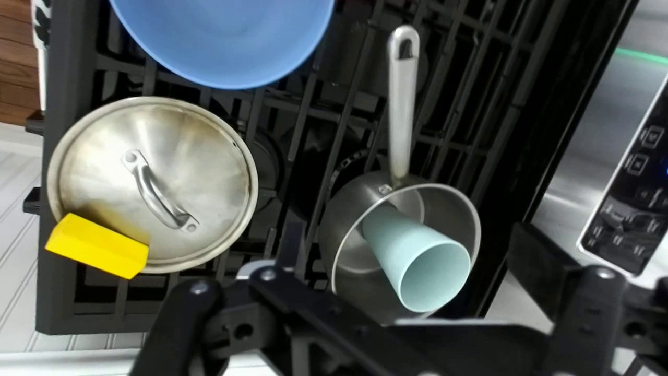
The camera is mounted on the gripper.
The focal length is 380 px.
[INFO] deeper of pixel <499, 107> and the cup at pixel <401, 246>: pixel <499, 107>
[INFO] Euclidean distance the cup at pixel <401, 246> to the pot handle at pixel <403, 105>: 15.0cm
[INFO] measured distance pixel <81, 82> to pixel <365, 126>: 28.9cm
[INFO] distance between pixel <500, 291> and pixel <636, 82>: 33.3cm
